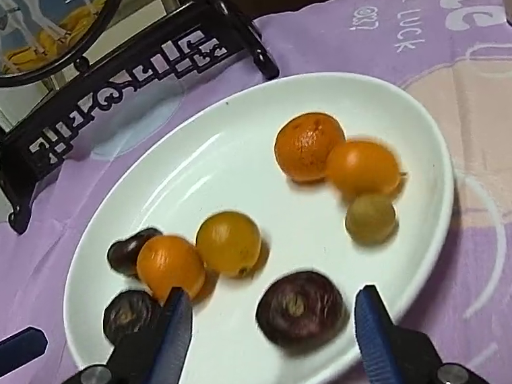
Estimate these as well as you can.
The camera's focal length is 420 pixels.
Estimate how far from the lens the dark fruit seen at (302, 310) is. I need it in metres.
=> 0.177m
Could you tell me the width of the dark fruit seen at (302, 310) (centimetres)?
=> 3.9cm
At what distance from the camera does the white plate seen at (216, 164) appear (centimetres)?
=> 32.6cm
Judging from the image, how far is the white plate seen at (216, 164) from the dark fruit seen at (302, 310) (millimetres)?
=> 176mm
